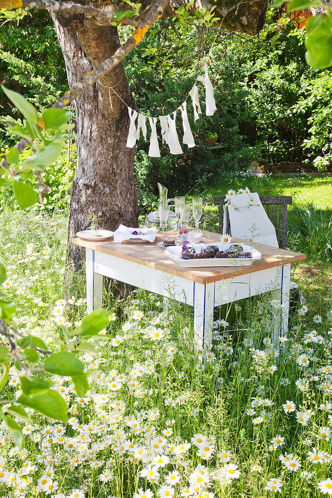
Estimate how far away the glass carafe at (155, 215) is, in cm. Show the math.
Edges: (160, 183), (160, 231)
Physical size ≈ 36.3 cm
Apparent size = 231 − 183 = 48 px
Focal length ≈ 430 px
Distance = focal length × physical size ÷ apparent size = 430 × 36.3 ÷ 48 = 325.2 cm
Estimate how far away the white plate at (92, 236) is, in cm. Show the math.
Edges: (76, 235), (113, 235)
Physical size ≈ 26.7 cm
Apparent size = 113 − 76 = 37 px
Distance = focal length × physical size ÷ apparent size = 430 × 26.7 ÷ 37 = 310.3 cm
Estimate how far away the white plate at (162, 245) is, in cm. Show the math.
Edges: (156, 244), (179, 245)
Physical size ≈ 15.0 cm
Apparent size = √((179 − 156)² + (245 − 244)²) = 23 px
Distance = focal length × physical size ÷ apparent size = 430 × 15.0 ÷ 23 = 280.4 cm
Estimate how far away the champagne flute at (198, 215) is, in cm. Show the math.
Edges: (197, 197), (197, 229)
Physical size ≈ 21.4 cm
Apparent size = 229 − 197 = 32 px
Distance = focal length × physical size ÷ apparent size = 430 × 21.4 ÷ 32 = 287.6 cm
